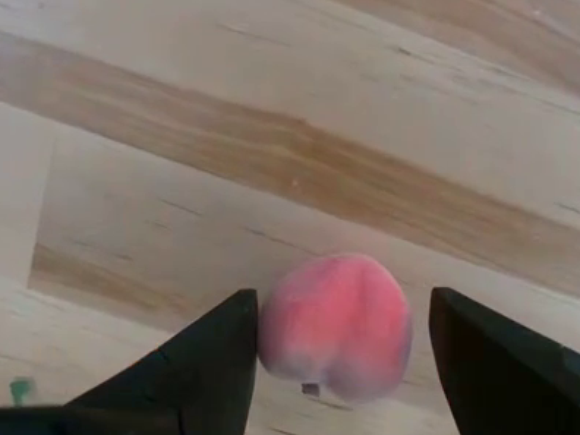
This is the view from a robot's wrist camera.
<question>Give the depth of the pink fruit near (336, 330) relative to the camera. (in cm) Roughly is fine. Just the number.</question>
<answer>10</answer>
